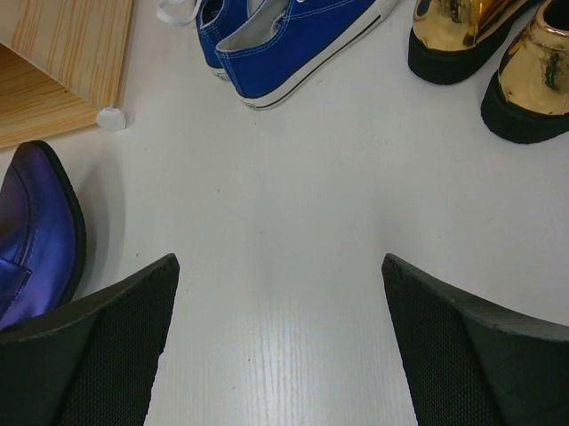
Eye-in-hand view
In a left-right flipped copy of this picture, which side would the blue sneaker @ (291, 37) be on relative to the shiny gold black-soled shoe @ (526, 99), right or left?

Right.

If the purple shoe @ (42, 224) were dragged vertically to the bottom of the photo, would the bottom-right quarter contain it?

No.

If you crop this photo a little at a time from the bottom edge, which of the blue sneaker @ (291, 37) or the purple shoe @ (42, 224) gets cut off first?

The purple shoe.

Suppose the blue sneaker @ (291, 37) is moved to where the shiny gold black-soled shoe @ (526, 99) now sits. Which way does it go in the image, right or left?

Right.

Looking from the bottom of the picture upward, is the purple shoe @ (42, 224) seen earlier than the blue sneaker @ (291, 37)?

Yes.

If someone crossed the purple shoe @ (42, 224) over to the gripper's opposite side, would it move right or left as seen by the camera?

Right.

